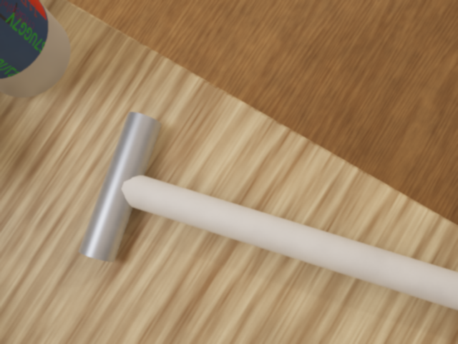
Estimate how far the hammer located at [242, 224] lies from the spot at pixel [231, 66] in the physical scene.

Roughly 36.0 in in a straight line.

camera to the hammer located at [242, 224] distance pls

Somewhere near 12.4 in.

Which sits further from the lens, the spot at pixel [439, 296] or the spot at pixel [67, 33]?

Farther: the spot at pixel [67, 33]

Please compare the spot at pixel [231, 66] and the spot at pixel [113, 193] and say which is nearer to the camera.

The spot at pixel [113, 193] is nearer the lens.

Which object has the greater depth, the spot at pixel [189, 160] or the spot at pixel [379, 148]?

It's the spot at pixel [379, 148].

